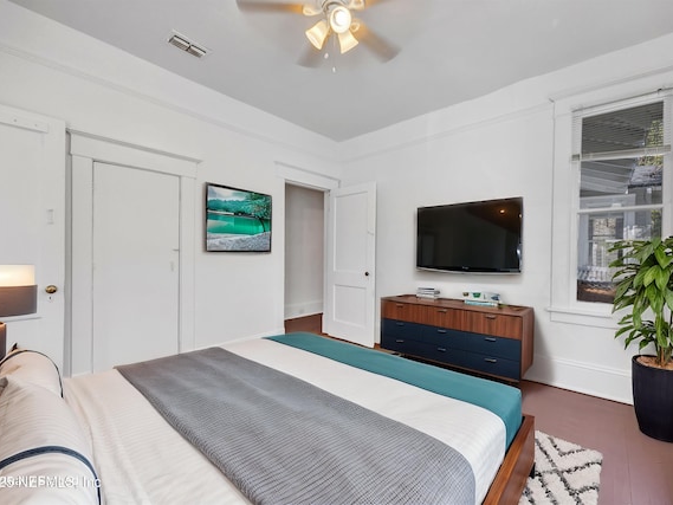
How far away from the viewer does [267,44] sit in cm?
260

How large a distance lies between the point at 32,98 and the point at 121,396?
2.37m

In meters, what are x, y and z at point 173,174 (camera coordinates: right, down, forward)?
(-1.55, -0.75, 3.15)

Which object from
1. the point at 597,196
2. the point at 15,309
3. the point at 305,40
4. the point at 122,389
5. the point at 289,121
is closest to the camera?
the point at 122,389

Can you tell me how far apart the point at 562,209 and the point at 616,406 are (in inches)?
63.9

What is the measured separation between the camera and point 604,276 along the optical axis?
8.61ft

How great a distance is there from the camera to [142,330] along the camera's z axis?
2.98 meters

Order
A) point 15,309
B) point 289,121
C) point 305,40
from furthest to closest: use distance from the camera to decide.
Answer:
point 289,121 > point 305,40 > point 15,309

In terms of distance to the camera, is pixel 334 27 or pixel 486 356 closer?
pixel 334 27

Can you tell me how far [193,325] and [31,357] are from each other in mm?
1882

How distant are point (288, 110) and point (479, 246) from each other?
2.60 metres

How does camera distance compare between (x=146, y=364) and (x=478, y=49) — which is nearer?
(x=146, y=364)

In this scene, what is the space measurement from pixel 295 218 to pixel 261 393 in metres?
4.43

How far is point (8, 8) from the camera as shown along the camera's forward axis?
2274 mm

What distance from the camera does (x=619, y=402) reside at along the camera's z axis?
247 cm

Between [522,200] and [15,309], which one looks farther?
[522,200]

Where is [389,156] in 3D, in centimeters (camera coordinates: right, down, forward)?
(70, -124, 416)

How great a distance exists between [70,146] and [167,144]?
72 cm

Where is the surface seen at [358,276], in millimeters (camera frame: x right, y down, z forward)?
(303, 310, 4214)

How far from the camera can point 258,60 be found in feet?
9.31

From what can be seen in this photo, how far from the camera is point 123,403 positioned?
1331mm

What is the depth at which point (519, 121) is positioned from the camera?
3.06 meters

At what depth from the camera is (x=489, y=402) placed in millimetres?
1331
